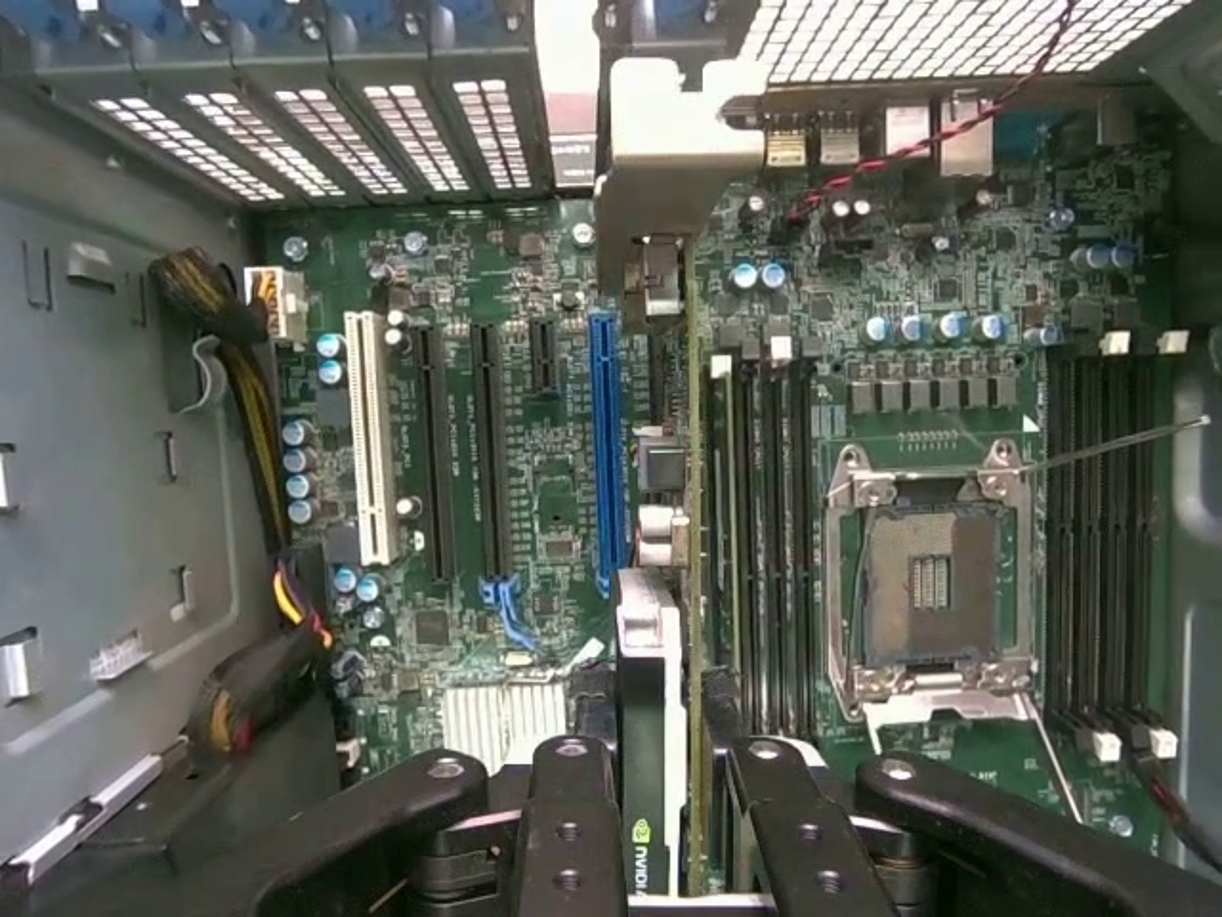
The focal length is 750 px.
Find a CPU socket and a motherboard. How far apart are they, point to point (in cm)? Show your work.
CPU socket: at (930, 610), depth: about 27.2 cm
Motherboard: at (940, 335), depth: about 26.1 cm
Gap in the image plane: about 9.8 cm
Depth gap = 27.2 - 26.1 = 1.1 cm
Distance = sqrt(gap in the image plane^2 + depth gap^2) = sqrt(9.8^2 + 1.1^2) = 9.9 cm
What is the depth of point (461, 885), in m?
0.094
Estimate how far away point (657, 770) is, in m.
0.130
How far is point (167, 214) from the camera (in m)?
0.211
